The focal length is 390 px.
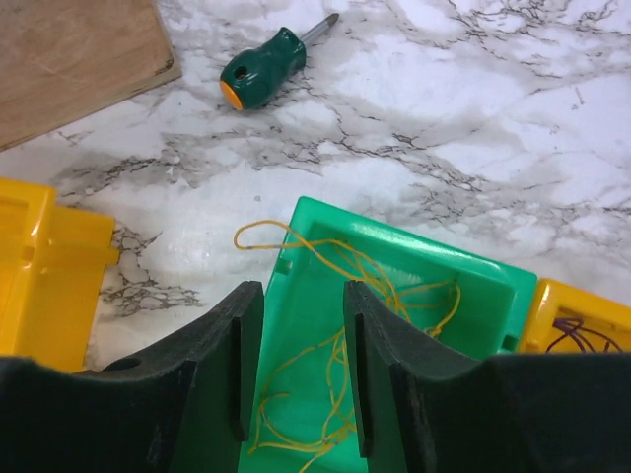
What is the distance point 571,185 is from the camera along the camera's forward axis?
261mm

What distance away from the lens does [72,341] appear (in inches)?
9.55

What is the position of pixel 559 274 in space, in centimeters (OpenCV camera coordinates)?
(16.2, 2.4, 25.7)

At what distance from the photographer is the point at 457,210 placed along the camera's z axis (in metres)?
0.263

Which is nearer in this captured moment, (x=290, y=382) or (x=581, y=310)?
(x=581, y=310)

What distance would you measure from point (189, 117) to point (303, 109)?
0.265 feet

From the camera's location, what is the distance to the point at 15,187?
0.192 metres

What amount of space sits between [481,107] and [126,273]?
272 millimetres

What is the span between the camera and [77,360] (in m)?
0.254

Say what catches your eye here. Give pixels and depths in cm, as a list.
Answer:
- wooden board (69, 50): 26.6 cm

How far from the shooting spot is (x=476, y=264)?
183 millimetres

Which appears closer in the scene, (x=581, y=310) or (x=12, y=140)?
(x=581, y=310)

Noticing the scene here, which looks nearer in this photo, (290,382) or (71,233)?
(71,233)

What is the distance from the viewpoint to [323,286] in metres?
0.259

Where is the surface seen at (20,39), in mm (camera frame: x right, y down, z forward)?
(-208, -139, 268)

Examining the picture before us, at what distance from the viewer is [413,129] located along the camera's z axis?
267 millimetres

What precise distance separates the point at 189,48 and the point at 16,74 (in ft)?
0.394

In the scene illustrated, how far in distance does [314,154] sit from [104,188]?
0.150m
